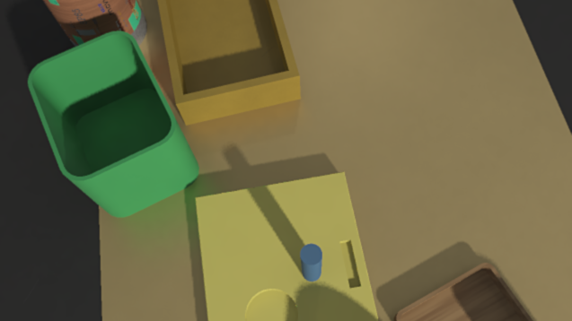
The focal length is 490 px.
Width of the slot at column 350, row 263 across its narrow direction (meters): 0.007
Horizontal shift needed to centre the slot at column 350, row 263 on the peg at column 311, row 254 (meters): 0.024
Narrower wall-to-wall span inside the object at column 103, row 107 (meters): 0.065
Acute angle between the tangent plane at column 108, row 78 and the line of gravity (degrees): 0
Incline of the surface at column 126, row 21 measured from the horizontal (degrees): 90
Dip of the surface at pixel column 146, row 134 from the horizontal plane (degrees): 0
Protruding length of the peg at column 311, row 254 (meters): 0.040
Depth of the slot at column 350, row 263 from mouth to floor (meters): 0.004
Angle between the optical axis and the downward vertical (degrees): 26
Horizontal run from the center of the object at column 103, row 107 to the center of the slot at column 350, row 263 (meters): 0.169
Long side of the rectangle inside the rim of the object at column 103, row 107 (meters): 0.085
